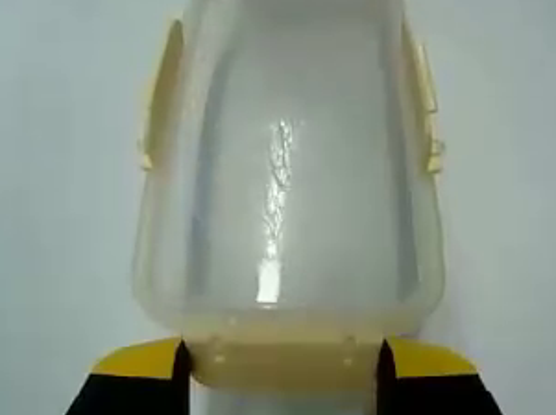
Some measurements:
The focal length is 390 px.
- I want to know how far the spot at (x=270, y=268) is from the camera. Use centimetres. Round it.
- About 18 centimeters
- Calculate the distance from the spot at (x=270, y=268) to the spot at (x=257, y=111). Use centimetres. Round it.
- About 8 centimeters
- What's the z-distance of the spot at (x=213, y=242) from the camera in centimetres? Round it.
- About 18 centimeters
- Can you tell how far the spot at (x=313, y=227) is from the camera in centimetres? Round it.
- About 18 centimeters
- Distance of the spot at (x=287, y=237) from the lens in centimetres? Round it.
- About 18 centimeters
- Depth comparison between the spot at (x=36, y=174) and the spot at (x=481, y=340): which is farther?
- The spot at (x=36, y=174)
